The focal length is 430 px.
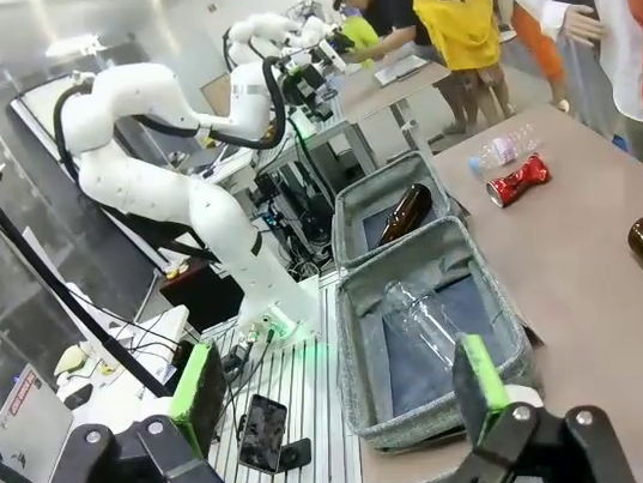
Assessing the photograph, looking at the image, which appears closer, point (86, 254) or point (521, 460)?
point (521, 460)

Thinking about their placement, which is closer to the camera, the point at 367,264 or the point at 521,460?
the point at 521,460

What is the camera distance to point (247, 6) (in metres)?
4.84

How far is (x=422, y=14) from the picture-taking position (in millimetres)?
2076

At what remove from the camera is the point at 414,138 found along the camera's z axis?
218.1 centimetres

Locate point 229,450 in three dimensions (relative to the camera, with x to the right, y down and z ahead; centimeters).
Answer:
(-19.3, 43.6, 82.7)

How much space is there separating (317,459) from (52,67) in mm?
4522

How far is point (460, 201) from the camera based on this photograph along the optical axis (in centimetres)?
83.6

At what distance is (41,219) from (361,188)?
3.54 m

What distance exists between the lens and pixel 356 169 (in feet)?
8.99

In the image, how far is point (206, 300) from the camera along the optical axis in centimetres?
219.5

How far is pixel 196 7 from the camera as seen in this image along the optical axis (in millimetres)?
4724

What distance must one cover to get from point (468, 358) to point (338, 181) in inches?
98.76

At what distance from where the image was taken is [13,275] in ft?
10.21

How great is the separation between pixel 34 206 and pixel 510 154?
3865mm

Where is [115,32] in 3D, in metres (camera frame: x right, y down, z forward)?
(-2.361, -2.373, 4.200)

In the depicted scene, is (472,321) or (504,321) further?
(472,321)
